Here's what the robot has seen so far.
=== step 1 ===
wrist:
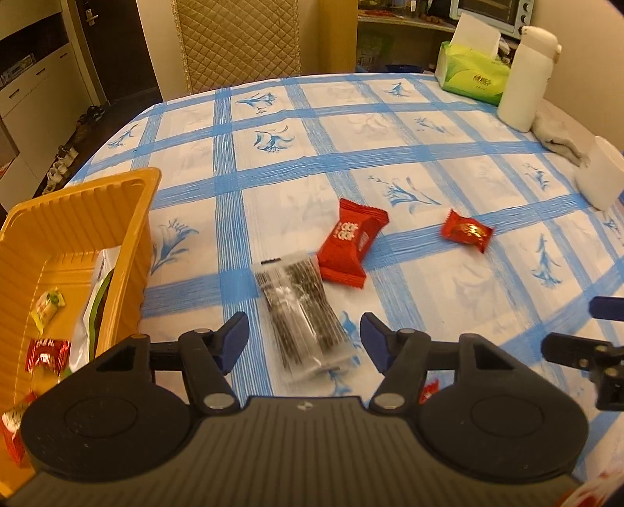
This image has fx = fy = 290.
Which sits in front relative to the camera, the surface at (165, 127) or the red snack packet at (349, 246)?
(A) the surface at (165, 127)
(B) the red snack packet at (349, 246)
B
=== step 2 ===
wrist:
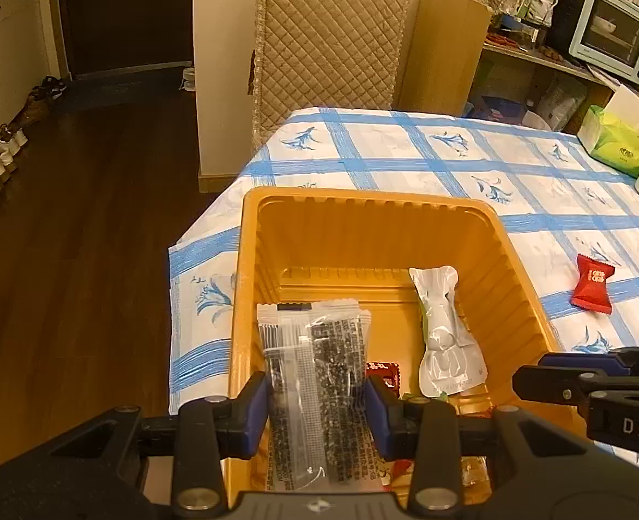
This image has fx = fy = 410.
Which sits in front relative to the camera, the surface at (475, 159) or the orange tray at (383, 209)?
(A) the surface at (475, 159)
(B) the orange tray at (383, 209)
B
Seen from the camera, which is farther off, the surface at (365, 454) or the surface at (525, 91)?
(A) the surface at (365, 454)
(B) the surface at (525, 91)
B
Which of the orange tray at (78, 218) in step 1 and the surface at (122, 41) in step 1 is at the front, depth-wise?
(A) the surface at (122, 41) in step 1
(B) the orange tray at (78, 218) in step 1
B
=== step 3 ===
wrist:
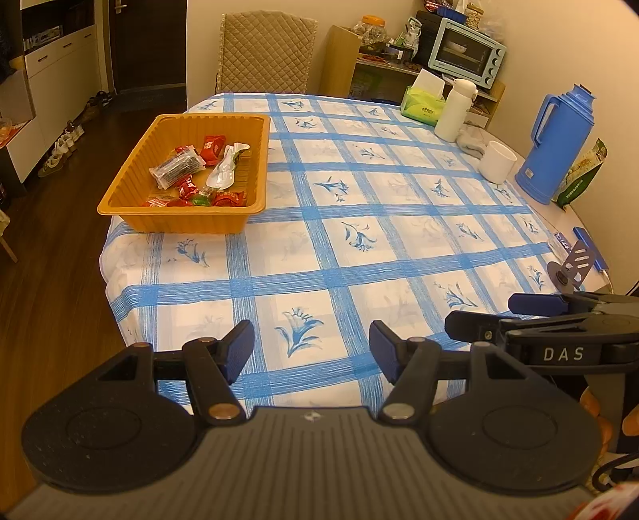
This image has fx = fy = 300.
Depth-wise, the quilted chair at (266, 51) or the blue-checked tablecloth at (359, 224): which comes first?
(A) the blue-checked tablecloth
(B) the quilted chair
A
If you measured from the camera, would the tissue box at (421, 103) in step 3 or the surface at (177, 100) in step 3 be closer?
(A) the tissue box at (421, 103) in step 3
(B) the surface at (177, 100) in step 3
A
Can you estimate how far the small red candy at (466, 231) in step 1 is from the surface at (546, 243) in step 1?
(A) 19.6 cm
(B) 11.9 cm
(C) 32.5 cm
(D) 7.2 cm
B
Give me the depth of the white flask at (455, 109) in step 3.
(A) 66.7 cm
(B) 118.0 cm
A
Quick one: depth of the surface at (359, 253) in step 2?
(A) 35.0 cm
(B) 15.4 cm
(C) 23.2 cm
A
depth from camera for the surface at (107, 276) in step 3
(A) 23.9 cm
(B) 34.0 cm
B
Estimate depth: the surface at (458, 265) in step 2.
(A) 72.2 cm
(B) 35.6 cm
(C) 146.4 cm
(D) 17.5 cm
B
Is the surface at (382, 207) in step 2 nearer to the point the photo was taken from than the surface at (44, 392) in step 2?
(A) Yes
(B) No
A
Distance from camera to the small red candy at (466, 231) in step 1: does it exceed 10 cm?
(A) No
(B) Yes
B
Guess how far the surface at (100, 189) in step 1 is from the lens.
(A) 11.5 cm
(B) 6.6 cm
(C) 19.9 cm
C
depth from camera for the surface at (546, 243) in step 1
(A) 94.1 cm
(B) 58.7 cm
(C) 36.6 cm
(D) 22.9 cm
D
